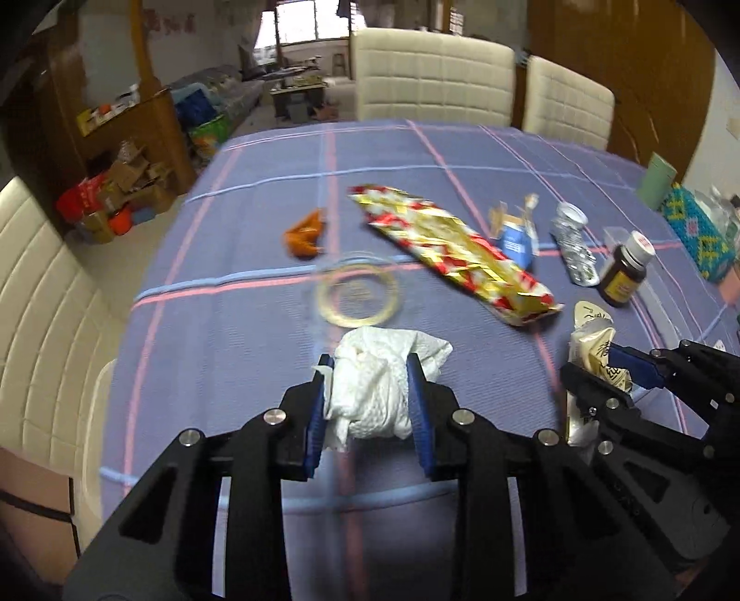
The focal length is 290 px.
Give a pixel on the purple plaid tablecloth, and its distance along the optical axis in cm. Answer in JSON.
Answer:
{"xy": [231, 347], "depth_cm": 18.5}

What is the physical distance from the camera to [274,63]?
411.1cm

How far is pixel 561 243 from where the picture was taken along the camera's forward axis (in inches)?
9.26

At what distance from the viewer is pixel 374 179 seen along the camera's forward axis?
1.045 ft

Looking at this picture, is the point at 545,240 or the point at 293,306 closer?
the point at 293,306

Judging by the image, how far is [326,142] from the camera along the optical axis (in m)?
0.40

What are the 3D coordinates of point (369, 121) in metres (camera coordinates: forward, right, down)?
(0.464, 0.002, -0.328)

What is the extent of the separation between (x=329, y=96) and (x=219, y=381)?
4512 millimetres

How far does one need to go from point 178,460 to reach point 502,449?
8.4 cm

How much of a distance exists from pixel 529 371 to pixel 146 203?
2436 millimetres

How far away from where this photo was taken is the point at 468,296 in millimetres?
212

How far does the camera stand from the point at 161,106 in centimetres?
127.4

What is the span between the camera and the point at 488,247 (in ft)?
0.72

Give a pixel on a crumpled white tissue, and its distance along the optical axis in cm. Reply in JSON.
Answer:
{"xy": [375, 393], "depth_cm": 10.2}

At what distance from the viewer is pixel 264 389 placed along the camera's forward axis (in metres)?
0.17

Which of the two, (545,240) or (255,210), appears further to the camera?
(255,210)

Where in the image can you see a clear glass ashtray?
[356,296]

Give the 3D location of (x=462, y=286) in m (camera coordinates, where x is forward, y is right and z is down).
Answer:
(0.212, 0.072, -0.007)

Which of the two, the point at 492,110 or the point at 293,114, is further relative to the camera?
the point at 293,114

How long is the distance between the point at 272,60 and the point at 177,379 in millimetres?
6527
